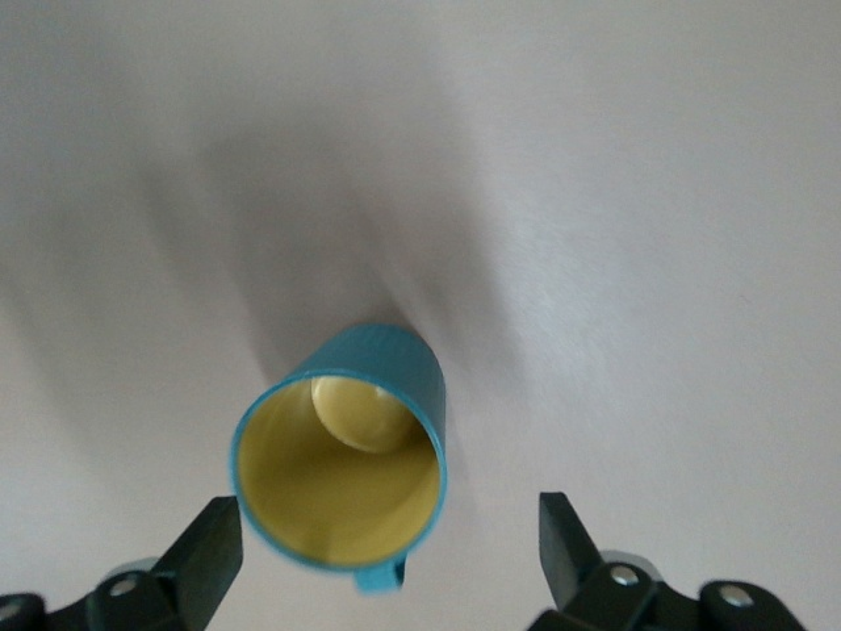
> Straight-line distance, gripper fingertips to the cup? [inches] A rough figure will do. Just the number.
4
